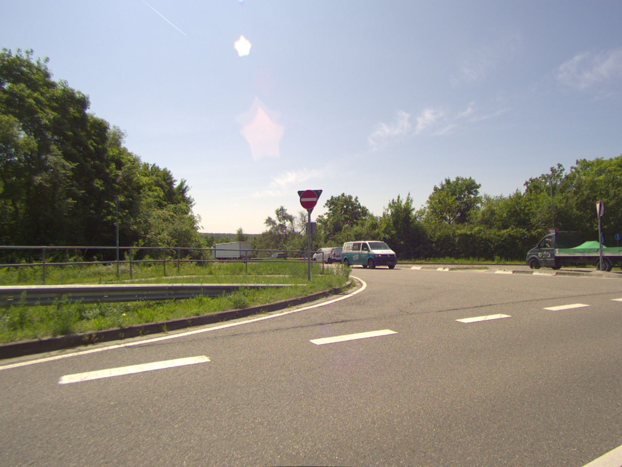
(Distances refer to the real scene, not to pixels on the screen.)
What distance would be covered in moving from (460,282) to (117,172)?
22181 millimetres

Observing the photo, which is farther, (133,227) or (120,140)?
(120,140)

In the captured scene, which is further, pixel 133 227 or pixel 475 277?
pixel 133 227

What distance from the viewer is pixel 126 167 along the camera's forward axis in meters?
25.5

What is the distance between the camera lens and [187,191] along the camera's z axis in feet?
149

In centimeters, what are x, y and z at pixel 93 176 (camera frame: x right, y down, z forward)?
(-1339, -334, 2354)

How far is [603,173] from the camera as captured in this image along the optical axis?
38.7m

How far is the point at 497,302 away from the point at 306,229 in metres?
12.8

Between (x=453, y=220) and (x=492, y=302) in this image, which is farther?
(x=453, y=220)

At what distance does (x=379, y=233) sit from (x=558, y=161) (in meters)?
22.0

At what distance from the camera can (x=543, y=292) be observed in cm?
1024

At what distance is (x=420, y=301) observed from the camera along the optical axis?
8715 mm

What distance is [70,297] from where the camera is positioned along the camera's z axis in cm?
547

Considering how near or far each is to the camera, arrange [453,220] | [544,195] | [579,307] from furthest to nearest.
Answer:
[453,220], [544,195], [579,307]

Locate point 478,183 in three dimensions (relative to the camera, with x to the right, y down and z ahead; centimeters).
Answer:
(2124, -604, 4856)

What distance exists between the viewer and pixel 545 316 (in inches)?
281

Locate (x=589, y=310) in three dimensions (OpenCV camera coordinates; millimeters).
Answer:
(5676, 1511, 7780)

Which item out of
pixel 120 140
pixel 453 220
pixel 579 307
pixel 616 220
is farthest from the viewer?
pixel 453 220

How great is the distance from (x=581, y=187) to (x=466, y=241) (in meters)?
13.0

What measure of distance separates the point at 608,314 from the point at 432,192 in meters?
46.5

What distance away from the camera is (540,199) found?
38.9 metres

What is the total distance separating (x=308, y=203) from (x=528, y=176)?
43.6 m

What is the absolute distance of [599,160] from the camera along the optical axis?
1682 inches
